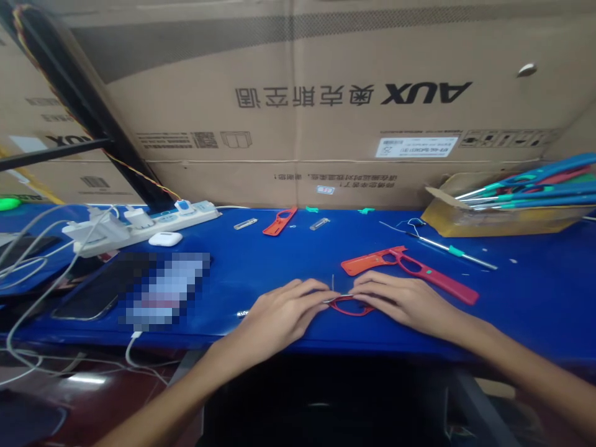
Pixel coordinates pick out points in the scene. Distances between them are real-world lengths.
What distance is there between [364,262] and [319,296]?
0.464 feet

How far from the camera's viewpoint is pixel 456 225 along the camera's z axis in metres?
0.41

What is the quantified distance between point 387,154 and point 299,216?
265 mm

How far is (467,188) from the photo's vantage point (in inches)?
17.50

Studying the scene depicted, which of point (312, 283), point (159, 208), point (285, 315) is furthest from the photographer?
point (159, 208)

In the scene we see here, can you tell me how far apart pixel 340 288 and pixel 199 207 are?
41.9 centimetres

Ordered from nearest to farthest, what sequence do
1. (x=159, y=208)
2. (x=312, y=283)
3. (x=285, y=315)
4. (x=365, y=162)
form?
(x=285, y=315), (x=312, y=283), (x=365, y=162), (x=159, y=208)

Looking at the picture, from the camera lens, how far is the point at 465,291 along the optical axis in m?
0.31

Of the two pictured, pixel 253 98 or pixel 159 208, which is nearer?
pixel 253 98

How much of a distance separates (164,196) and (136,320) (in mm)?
405

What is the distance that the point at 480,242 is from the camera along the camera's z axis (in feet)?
1.40

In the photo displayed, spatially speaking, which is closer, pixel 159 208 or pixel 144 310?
pixel 144 310

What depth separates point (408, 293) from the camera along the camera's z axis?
0.24 metres

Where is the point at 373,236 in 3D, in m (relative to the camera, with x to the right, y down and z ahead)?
(0.169, 0.038, 0.441)

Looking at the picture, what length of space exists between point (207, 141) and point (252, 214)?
0.23m

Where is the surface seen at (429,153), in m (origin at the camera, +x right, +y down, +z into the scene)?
(0.270, -0.190, 0.406)

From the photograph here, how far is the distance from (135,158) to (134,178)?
0.221ft

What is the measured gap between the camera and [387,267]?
1.180 ft

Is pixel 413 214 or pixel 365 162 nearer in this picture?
pixel 365 162

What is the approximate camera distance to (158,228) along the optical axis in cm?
44.8

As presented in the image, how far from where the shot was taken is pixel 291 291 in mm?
271

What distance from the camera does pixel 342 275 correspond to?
0.35m

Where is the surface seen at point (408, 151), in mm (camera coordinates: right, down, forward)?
(226, -194, 406)
